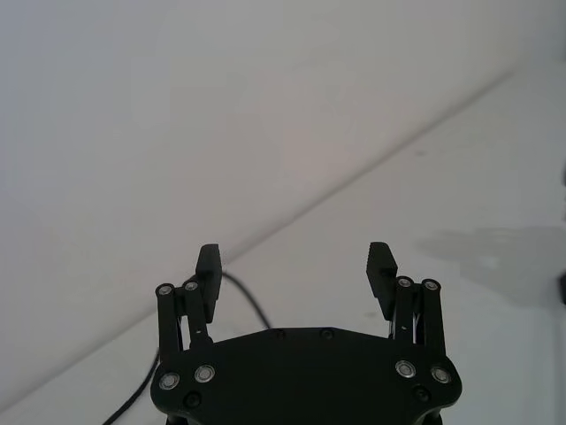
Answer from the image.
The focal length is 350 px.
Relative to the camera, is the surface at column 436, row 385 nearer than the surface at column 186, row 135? yes
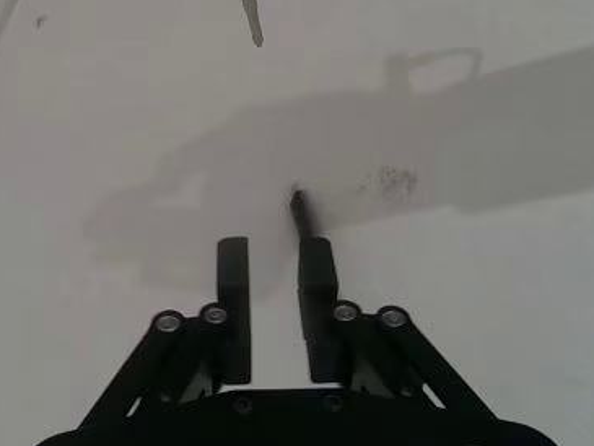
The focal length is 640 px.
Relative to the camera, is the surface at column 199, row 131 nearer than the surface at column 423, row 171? no
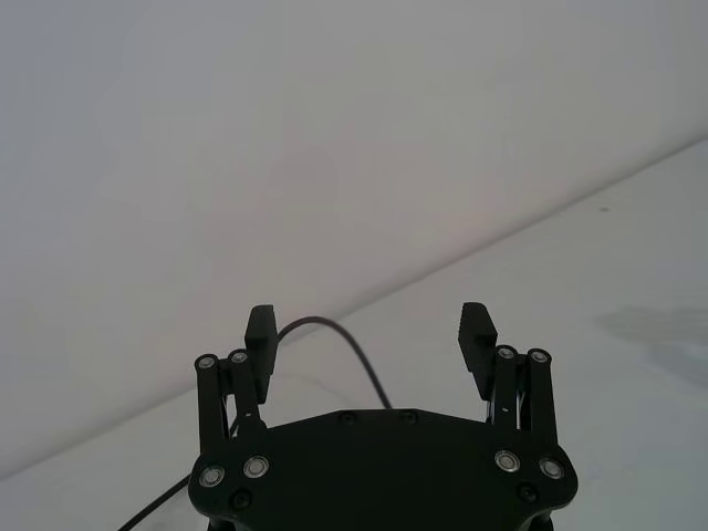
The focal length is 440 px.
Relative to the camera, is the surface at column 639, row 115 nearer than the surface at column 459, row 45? no
